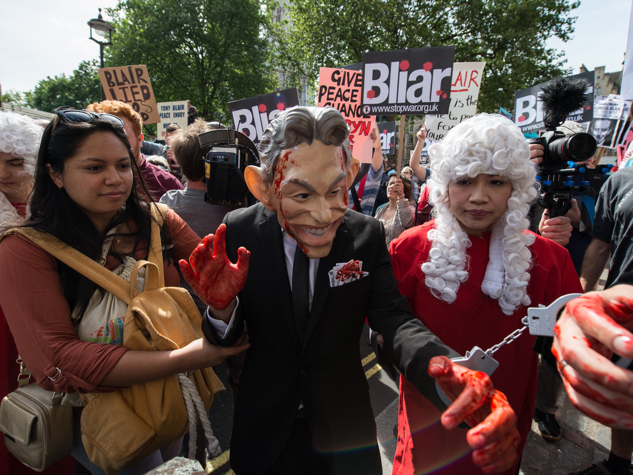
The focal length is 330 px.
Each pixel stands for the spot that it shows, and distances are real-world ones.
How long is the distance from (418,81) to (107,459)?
4.32m

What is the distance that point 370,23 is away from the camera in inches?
671

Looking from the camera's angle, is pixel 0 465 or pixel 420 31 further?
pixel 420 31

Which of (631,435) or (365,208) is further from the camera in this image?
(365,208)

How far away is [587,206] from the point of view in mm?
2924

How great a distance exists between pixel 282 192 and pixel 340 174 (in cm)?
23

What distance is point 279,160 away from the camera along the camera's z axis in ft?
4.14

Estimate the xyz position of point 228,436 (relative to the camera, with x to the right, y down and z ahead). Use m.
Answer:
(-0.79, 1.78, 2.95)

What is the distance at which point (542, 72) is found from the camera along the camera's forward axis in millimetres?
18516

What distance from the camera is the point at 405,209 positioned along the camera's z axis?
4.03 meters

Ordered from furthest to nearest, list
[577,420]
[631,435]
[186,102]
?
[186,102]
[577,420]
[631,435]

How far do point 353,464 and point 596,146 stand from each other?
1943mm

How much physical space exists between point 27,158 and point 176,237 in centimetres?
122

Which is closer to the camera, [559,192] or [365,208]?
[559,192]

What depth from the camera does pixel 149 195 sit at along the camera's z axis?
1.80 m

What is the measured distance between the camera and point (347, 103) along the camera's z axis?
490cm

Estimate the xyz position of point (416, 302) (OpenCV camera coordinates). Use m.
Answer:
(0.55, 0.36, 1.82)

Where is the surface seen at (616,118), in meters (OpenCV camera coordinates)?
(6.15, -2.45, 6.79)

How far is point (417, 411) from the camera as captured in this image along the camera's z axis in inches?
68.6

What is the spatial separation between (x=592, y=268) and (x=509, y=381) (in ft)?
5.36

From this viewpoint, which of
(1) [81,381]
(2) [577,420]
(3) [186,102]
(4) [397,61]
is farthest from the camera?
(3) [186,102]

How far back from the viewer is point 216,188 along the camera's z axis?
7.53ft

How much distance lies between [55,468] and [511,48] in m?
23.0
